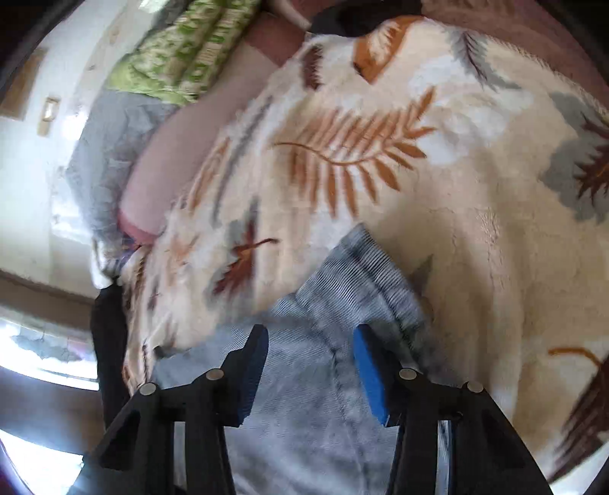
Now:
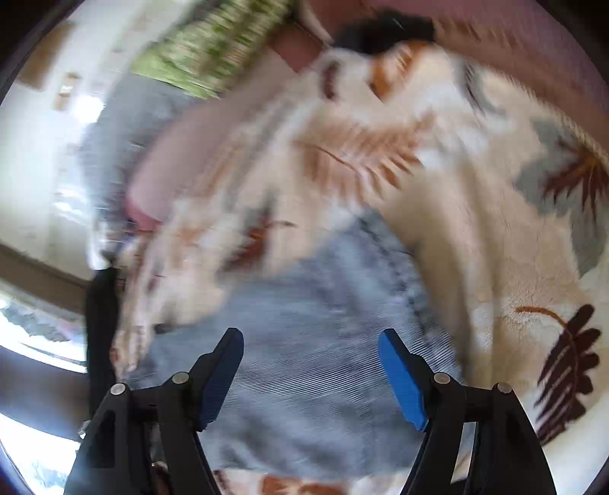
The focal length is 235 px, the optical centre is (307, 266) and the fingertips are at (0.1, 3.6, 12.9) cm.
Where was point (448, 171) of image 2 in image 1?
[459, 164]
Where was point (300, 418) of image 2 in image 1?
[298, 459]
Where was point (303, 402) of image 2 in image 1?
[299, 444]
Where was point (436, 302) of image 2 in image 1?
[451, 344]
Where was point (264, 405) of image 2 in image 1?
[264, 443]
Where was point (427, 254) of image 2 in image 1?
[437, 281]
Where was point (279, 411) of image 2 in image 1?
[277, 449]
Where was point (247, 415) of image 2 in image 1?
[249, 452]
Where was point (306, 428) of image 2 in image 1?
[304, 469]
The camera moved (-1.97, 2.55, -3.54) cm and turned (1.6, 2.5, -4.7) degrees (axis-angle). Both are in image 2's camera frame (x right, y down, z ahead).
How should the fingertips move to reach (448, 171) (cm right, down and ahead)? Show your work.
In image 1: (459, 164)
Lens distortion: too large to triangulate
Depth: about 15.5 cm
Right of the camera: about 11.5 cm
Down from the camera: about -7.7 cm
From the fingertips = (right, down, depth) - fingertips = (11.5, -7.7, 15.5) - (0.1, 3.6, 12.9) = (11.4, -11.3, 2.6) cm
Between the fingers? no
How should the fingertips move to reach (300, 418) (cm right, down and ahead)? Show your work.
In image 1: (298, 459)
Lens distortion: too large to triangulate
Depth: about 15.9 cm
Right of the camera: about -0.5 cm
Down from the camera: about 12.2 cm
From the fingertips = (right, down, depth) - fingertips = (-0.5, 12.2, 15.9) - (0.1, 3.6, 12.9) = (-0.6, 8.6, 3.0) cm
Between the fingers? no
